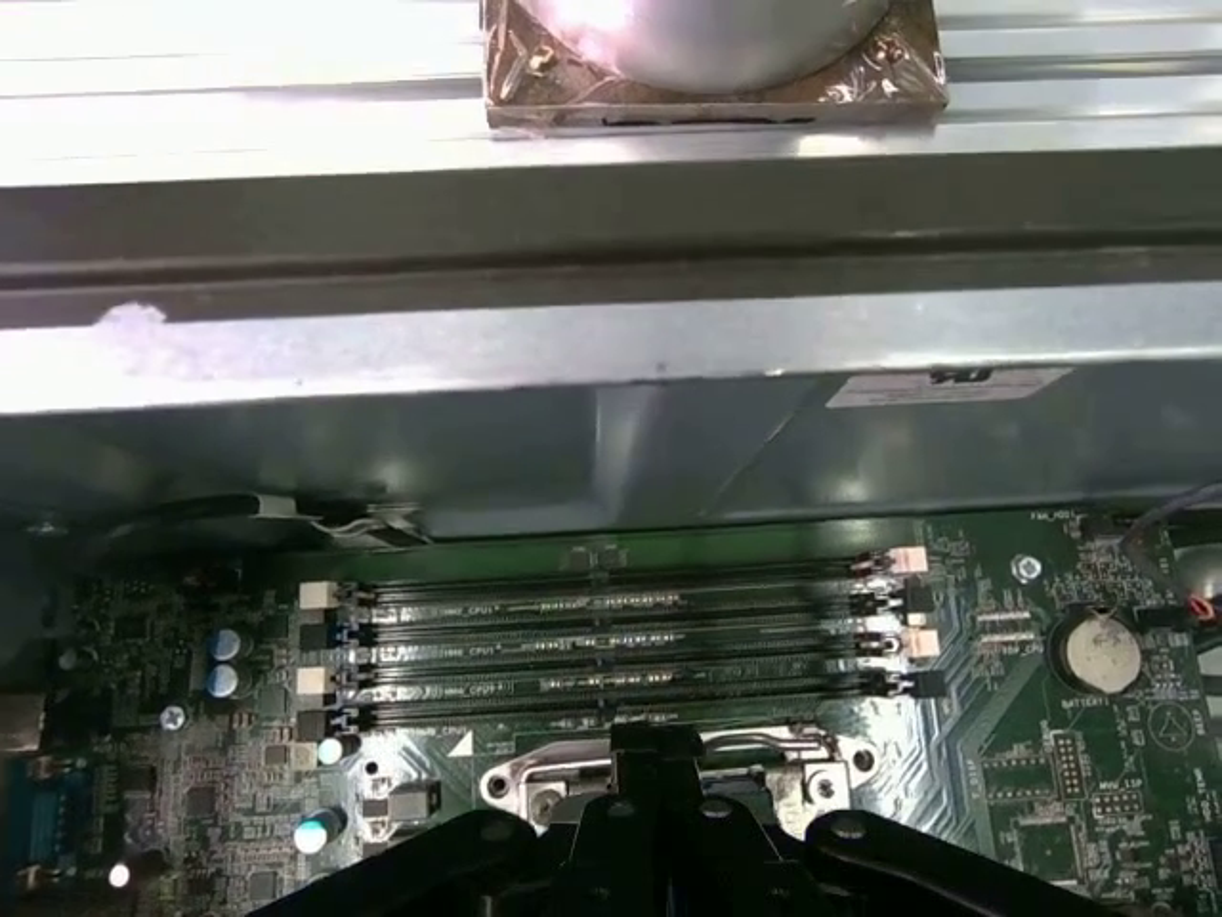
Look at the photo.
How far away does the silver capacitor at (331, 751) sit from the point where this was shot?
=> 18.7 centimeters
